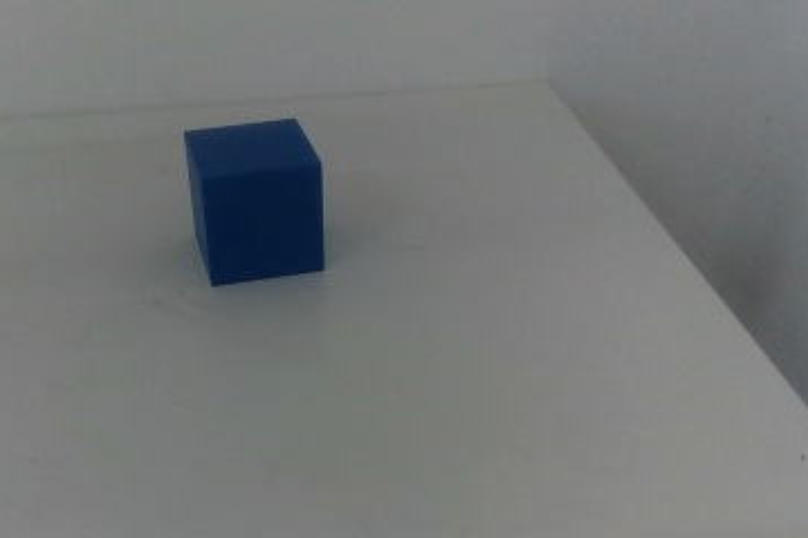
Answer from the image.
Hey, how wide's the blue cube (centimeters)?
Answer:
5.4 cm.
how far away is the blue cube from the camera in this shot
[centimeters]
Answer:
42.8 cm.
